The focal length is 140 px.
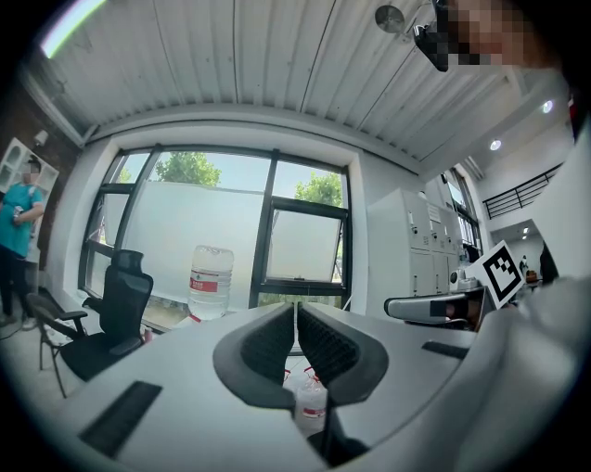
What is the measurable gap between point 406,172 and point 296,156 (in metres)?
1.77

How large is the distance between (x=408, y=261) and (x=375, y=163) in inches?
57.44

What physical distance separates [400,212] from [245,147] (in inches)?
76.28

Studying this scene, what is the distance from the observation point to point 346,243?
155.9 centimetres

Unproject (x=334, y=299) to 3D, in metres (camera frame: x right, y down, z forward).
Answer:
(0.474, 0.770, 1.596)

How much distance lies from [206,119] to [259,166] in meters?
0.93

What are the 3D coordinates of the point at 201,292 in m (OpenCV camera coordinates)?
(-0.516, 0.313, 0.662)

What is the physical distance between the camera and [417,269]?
80.7cm

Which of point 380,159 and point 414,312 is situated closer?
point 414,312

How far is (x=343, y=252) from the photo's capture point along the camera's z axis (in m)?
1.54

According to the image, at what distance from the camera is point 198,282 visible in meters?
0.66

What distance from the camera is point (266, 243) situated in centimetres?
137.6

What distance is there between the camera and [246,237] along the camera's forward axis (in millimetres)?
1471

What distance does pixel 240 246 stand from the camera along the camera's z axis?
1.45 metres

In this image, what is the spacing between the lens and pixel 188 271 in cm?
128.6

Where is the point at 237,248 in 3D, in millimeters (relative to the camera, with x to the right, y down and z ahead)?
(-613, 129, 1434)

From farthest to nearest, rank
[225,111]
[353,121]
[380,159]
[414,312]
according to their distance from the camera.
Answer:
1. [380,159]
2. [353,121]
3. [225,111]
4. [414,312]

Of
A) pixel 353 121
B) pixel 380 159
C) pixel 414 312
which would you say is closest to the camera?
pixel 414 312

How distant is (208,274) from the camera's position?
69.1cm

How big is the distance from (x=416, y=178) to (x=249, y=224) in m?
2.69

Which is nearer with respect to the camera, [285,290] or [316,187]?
[285,290]

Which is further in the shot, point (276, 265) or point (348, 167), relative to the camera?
point (348, 167)

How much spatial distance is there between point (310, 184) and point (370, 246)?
3.545 ft
